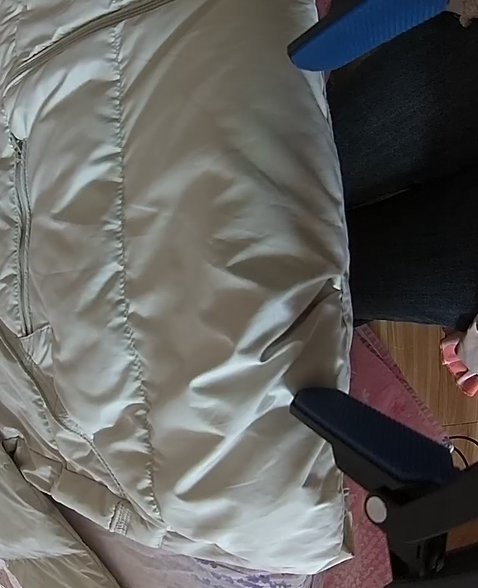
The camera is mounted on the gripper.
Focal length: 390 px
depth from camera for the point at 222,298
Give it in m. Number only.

0.125

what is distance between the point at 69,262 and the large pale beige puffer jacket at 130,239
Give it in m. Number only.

0.040

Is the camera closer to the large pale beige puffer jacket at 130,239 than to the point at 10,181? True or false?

true

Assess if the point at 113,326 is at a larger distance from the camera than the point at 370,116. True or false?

false

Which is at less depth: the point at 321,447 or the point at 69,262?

point at 321,447

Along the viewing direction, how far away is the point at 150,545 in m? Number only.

0.184

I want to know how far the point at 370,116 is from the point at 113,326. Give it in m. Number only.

0.306

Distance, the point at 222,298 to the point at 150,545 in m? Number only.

0.163

